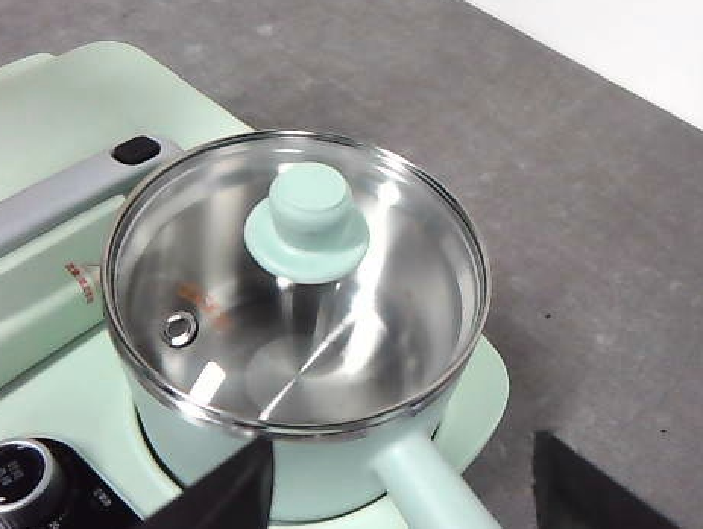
Prompt: What is the distance between the camera and the spot at (383, 240)?
Response: 33 cm

Prompt: How far from the camera would you say the spot at (20, 351) is?
Response: 33 cm

Prompt: distance camera the spot at (56, 145)
Response: 40 cm

Prompt: Estimate the distance from the camera to the spot at (225, 201).
Response: 34 cm

Prompt: Is the spot at (354, 69) or the spot at (263, 374) the nearer one?
Response: the spot at (263, 374)

